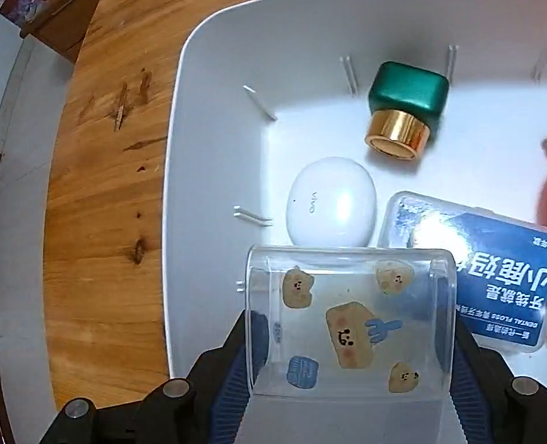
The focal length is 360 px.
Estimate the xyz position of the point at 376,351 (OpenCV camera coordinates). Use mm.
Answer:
(27, 35, 89)

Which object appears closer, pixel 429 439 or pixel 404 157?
pixel 429 439

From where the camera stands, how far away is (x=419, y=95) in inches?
5.96

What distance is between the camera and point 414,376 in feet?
0.285

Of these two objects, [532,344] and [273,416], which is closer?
[532,344]

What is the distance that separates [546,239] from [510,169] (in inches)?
2.14

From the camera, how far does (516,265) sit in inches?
4.95

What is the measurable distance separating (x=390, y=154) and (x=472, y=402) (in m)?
0.136

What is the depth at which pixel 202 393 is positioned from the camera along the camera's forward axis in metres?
0.079

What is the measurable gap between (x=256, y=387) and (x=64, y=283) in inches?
9.87

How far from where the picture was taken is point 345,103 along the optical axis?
0.202m

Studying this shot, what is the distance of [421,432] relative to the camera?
0.392 feet

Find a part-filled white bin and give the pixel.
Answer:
[231, 70]

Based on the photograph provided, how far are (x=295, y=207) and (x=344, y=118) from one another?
0.065 m

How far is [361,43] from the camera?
0.159m

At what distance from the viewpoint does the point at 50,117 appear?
1.473 m

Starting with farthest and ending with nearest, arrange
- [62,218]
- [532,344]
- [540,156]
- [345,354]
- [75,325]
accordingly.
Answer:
[62,218] > [75,325] > [540,156] > [532,344] > [345,354]

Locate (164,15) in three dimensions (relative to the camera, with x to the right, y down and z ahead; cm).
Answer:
(-11.3, -19.3, 29.0)

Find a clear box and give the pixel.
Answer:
(346,319)
